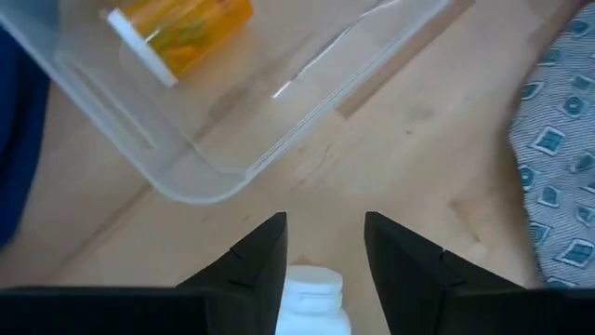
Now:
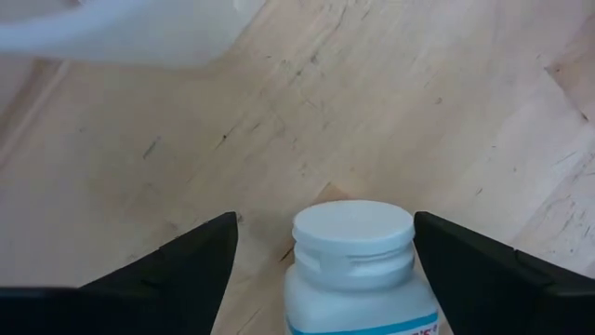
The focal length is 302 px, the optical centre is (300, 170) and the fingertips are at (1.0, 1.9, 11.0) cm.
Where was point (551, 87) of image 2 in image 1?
[451, 215]
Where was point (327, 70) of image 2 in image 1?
[310, 188]
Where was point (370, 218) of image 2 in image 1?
[318, 277]
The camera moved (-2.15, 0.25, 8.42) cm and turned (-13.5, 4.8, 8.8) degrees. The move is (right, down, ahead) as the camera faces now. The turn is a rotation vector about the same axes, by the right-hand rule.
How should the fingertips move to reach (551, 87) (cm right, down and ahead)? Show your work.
Match in image 1: (451, 215)
Lens distortion: small
Without the rotation = (451, 215) rotated by (13.5, -4.8, -8.8) degrees = (420, 122)
Parallax in x = 420 − 551 = -131 px
Pixels from centre = 420 − 300 = 120 px
Depth = (focal length × move right − pixels from centre × move ahead) ÷ parallax = (302 × (-2.15) − 120 × 8.42) ÷ (-131) = (-649.3 − 1010.4) ÷ (-131) = -1659.7 ÷ (-131) = 12.7 cm
Right of the camera ≈ 10.7 cm
Down from the camera ≈ -3.6 cm
From the fingertips = (right, down, depth) − fingertips = (10.7, -3.6, 12.7) − (1.0, 1.9, 11.0) = (9.7, -5.5, 1.7) cm
Between the fingers? no
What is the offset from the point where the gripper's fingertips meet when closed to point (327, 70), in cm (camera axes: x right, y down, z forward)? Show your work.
Match in image 1: (310, 188)
Lens distortion: small
Without the rotation = (310, 188) rotated by (13.5, -4.8, -8.8) degrees = (282, 117)
Parallax in y = 117 − 70 = 47 px
Pixels from centre = 117 − 170 = -53 px
Depth = (focal length × move down − pixels from centre × move ahead) ÷ parallax = (302 × 0.25 − (-53) × 8.42) ÷ 47 = (75.5 − (-446.26)) ÷ 47 = 521.76 ÷ 47 = 11.1 cm
Right of the camera = (x − centre x) × depth ÷ focal length = (327 − 300) × 11.1 ÷ 302 = 1.0 cm
Down from the camera = (y − centre y) × depth ÷ focal length = (70 − 170) × 11.1 ÷ 302 = -3.7 cm
From the fingertips = (right, down, depth) − fingertips = (1.0, -3.7, 11.1) − (1.0, 1.9, 11.0) = (0.0, -5.6, 0.1) cm
Between the fingers? no
